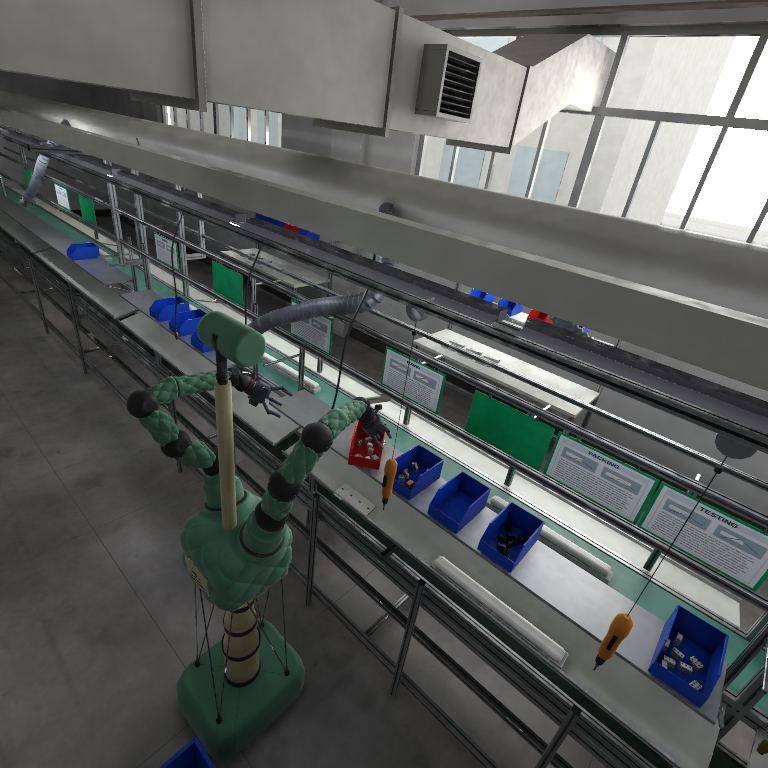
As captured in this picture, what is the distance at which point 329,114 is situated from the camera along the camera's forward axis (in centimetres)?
194.2

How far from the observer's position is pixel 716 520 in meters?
1.26

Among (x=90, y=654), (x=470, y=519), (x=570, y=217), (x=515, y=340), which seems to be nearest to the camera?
(x=515, y=340)

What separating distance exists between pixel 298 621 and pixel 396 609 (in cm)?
61.3

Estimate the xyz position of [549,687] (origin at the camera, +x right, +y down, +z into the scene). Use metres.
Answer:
(0.763, 1.400, 2.086)

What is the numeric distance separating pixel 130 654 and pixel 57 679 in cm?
32.1

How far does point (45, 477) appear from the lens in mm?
3408

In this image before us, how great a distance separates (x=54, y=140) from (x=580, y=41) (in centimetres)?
377.6

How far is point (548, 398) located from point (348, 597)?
2118 mm

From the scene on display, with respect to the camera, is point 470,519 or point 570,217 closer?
point 570,217

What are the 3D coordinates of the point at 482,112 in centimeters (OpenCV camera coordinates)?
(59.0, -162.5, 270.8)

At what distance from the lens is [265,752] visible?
2.11m

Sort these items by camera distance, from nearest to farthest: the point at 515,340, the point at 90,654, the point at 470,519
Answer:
1. the point at 515,340
2. the point at 470,519
3. the point at 90,654

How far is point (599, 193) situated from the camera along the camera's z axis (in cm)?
1404.2

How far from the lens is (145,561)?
2.90 metres

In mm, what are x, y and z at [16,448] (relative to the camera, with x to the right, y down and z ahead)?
(-2954, 519, 3637)

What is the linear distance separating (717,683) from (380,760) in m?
1.53

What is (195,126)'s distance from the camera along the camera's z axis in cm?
2752.9

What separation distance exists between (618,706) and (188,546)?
5.329ft

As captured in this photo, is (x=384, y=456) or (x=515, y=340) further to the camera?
(x=384, y=456)

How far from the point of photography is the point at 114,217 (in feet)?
11.26

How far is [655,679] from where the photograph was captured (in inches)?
55.96

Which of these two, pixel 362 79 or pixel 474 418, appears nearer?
pixel 474 418
